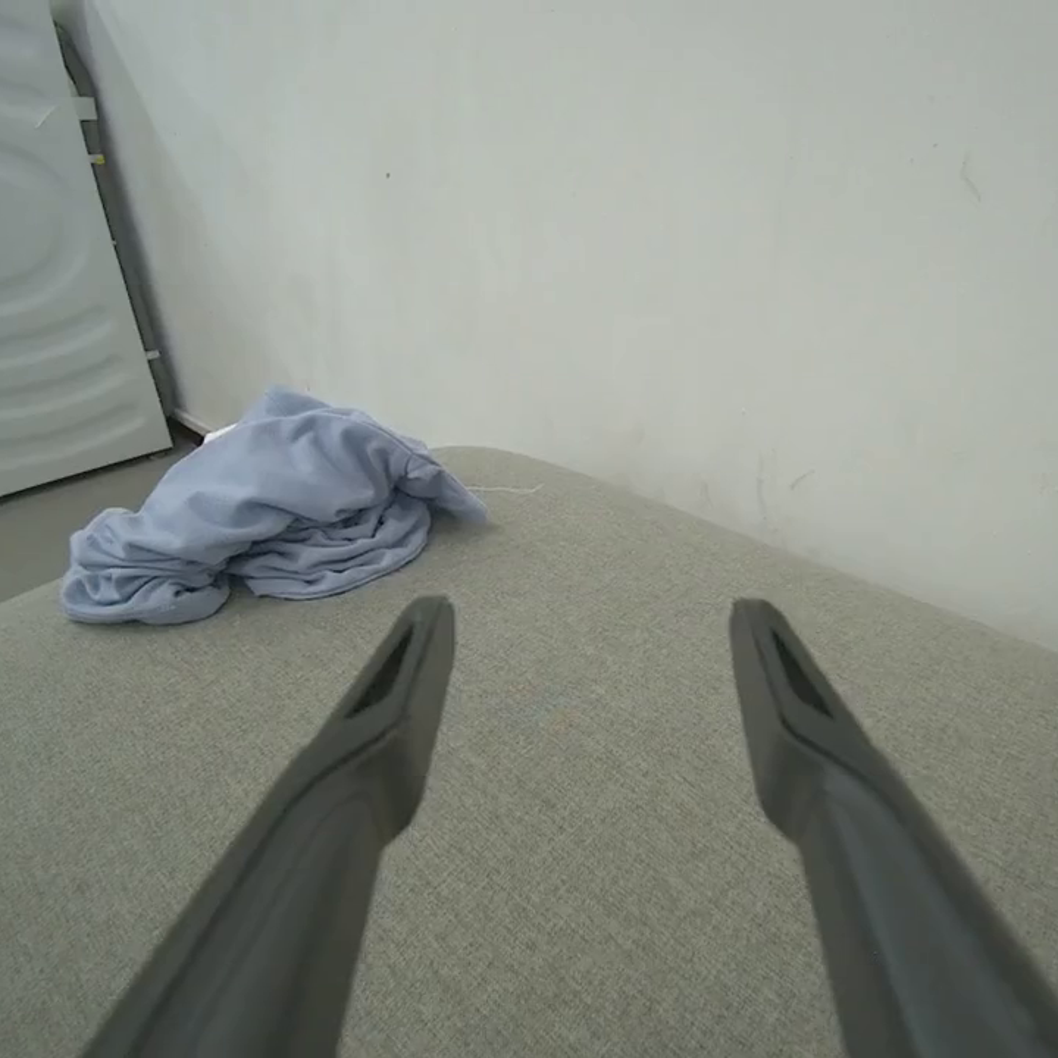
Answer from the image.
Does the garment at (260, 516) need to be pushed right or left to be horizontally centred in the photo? right
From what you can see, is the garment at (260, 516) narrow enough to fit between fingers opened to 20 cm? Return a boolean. True
